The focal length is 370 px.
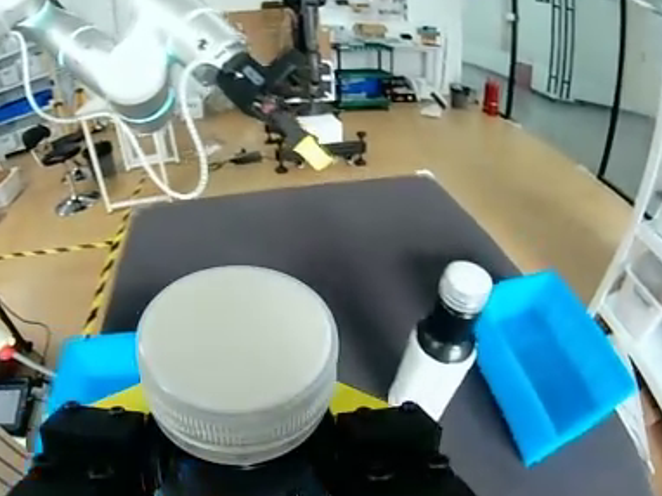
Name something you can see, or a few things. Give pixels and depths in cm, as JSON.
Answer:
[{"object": "cap", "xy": [238, 352], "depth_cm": 6.9}]

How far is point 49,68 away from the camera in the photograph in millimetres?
2725

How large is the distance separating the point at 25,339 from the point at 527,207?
3031 millimetres

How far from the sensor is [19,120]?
2.78 metres

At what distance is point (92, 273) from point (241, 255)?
57.36 inches

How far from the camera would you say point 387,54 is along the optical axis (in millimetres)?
4000

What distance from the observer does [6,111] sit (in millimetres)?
2625

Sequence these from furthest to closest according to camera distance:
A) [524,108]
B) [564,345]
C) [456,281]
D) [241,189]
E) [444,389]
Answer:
[524,108] > [241,189] > [564,345] > [444,389] > [456,281]

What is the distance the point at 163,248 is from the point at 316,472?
0.59m

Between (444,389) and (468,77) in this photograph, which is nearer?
(444,389)

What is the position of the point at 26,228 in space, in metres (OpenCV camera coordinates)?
(-2.066, -0.143, 1.885)

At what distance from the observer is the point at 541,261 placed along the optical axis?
183.0 centimetres

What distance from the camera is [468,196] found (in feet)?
7.75

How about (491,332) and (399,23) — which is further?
(399,23)

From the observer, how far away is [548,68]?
10.453ft

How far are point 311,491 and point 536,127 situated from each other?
14.938ft

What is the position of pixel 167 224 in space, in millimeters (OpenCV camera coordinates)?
(-314, -46, 657)

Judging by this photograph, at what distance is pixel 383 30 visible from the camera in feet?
13.16
